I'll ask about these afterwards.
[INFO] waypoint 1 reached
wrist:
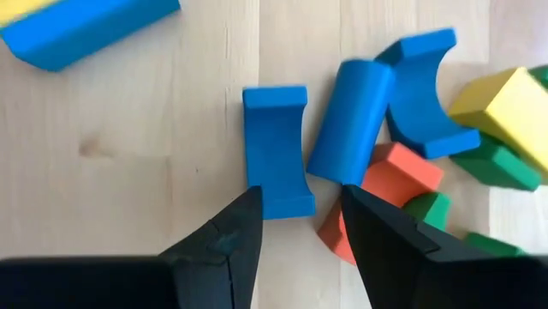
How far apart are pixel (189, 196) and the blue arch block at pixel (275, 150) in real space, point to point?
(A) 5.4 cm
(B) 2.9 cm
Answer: (A) 5.4 cm
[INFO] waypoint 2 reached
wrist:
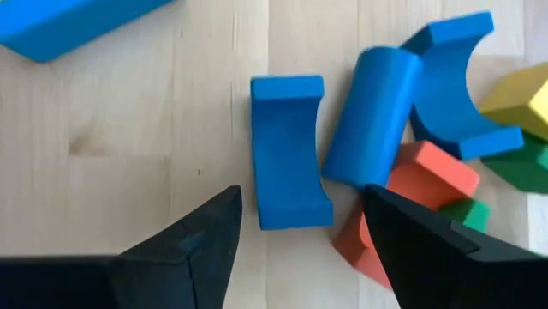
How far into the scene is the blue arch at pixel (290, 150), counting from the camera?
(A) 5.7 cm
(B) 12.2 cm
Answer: (B) 12.2 cm
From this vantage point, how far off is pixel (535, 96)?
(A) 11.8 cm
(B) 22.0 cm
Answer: (A) 11.8 cm
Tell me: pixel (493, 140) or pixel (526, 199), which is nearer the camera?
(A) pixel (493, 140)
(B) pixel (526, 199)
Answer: (A) pixel (493, 140)
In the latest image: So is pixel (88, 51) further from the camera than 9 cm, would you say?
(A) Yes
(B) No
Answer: (A) Yes
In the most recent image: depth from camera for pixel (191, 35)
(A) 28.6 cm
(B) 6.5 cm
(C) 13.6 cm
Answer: (C) 13.6 cm
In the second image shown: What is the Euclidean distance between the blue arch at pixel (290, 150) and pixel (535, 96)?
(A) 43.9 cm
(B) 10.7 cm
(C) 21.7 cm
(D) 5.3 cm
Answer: (B) 10.7 cm
